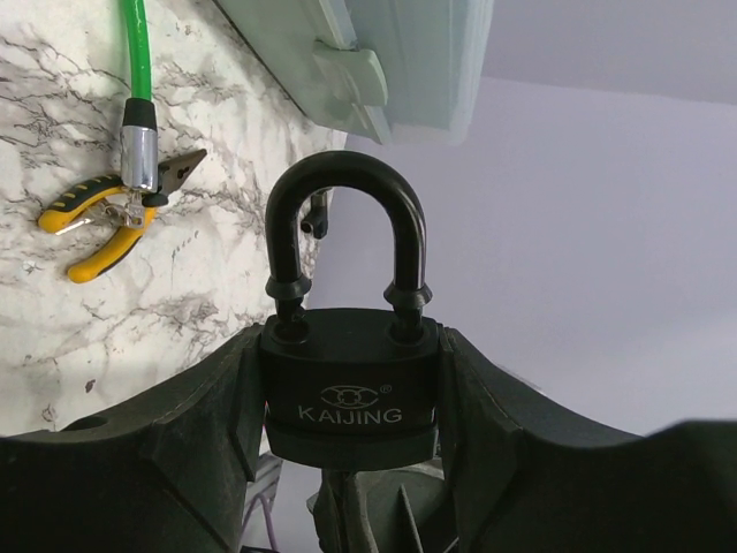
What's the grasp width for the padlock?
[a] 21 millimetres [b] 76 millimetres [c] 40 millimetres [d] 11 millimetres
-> c
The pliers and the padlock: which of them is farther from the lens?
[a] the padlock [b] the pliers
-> b
